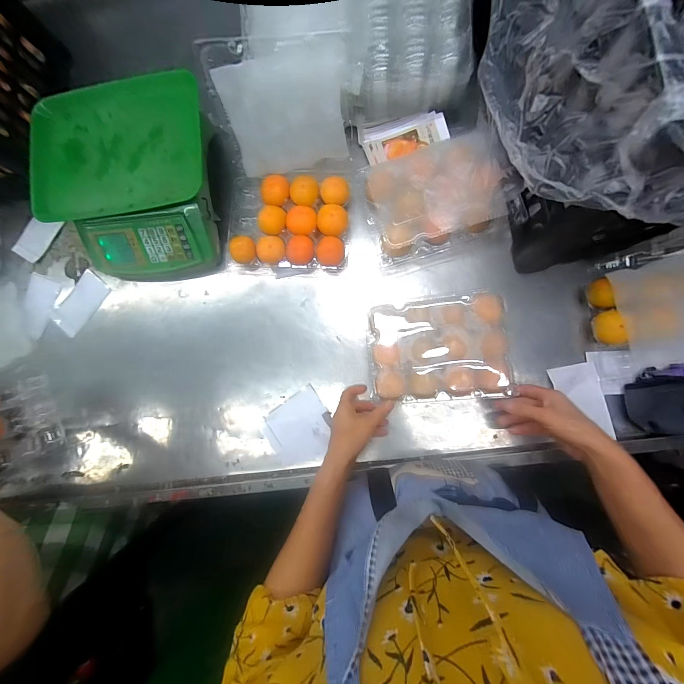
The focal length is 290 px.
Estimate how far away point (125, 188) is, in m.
0.472
